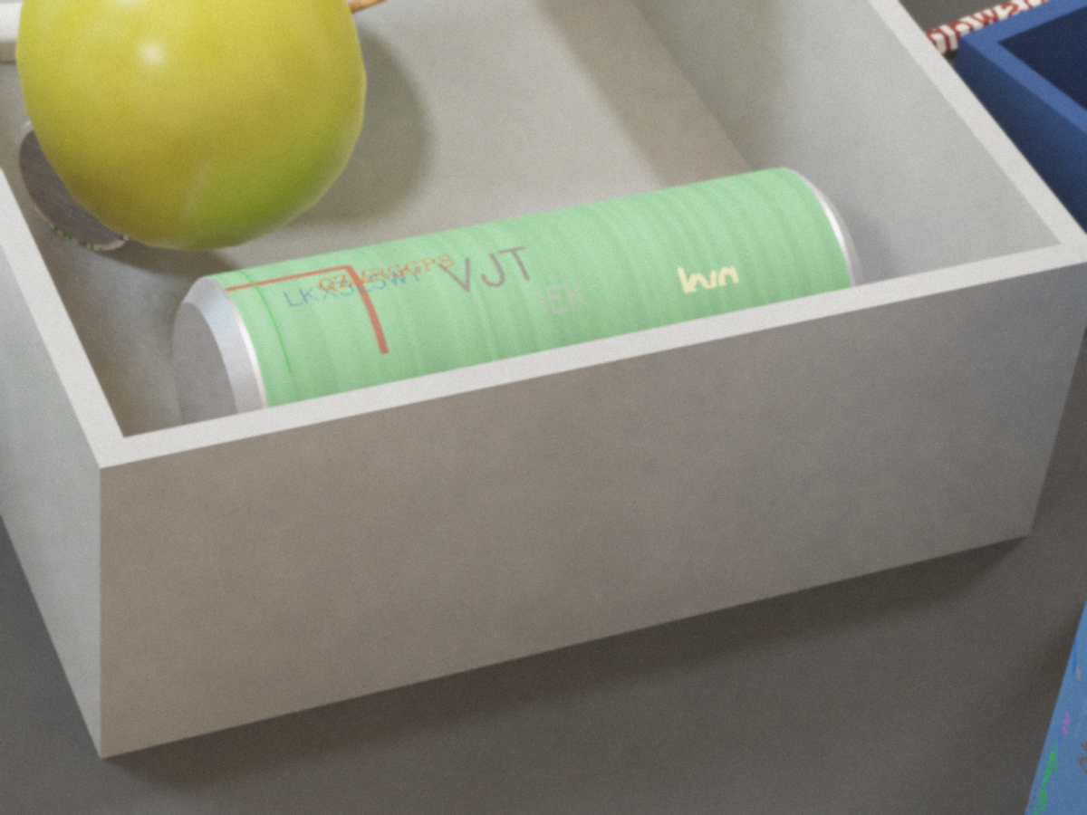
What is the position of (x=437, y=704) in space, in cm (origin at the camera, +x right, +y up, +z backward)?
(-2.0, -5.7, -62.4)

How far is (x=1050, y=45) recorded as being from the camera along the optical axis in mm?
754

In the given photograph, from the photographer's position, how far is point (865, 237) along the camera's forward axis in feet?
2.311

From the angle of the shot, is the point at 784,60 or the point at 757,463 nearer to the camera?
the point at 757,463

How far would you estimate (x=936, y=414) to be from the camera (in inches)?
25.04

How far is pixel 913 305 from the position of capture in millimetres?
612

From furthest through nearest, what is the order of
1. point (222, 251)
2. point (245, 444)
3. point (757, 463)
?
1. point (222, 251)
2. point (757, 463)
3. point (245, 444)

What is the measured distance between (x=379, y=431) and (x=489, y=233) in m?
0.080

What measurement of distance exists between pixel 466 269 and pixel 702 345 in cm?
6.0

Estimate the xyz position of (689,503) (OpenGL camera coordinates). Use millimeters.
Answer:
(28, -18, -624)

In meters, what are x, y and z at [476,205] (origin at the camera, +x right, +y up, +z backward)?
(-0.015, 0.046, -0.734)

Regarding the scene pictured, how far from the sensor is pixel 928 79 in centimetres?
66.4

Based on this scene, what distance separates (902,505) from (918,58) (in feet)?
0.306

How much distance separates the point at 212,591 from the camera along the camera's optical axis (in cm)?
58.8

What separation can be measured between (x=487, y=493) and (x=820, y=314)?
0.230 feet

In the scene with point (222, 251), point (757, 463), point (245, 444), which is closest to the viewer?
point (245, 444)

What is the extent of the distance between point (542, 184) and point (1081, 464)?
0.460 feet

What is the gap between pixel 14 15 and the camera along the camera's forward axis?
758 millimetres

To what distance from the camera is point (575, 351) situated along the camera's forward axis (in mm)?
590

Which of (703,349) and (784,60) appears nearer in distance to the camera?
(703,349)

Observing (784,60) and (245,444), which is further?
(784,60)

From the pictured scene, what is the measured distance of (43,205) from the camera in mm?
709

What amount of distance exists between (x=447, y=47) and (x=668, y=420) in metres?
0.198
